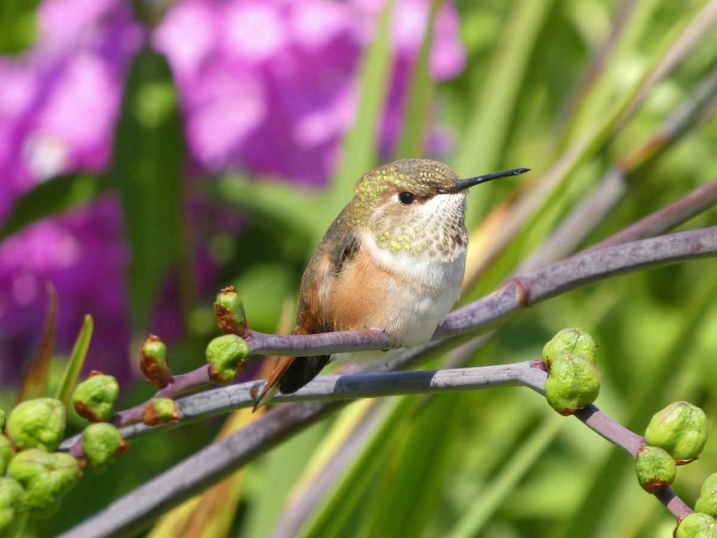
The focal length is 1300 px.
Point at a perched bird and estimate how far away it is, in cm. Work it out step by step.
Pixel: (383, 265)
Edges: (257, 406), (456, 174)
Size in the image = sqrt((456 - 257)^2 + (406 - 174)^2) = 306 px
True size ≈ 5.6 cm
Depth = focal length * true size / size in the image = 1300 * 5.6 / 306 = 23.8 cm
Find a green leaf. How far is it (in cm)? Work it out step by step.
Pixel: (150, 180)
Edges: (144, 329), (146, 49)
Size in the image = sqrt((146 - 144)^2 + (329 - 49)^2) = 280 px
True size ≈ 7.3 cm
Depth = focal length * true size / size in the image = 1300 * 7.3 / 280 = 33.9 cm
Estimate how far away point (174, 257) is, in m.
0.352
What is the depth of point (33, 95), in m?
0.375
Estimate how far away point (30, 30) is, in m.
0.451
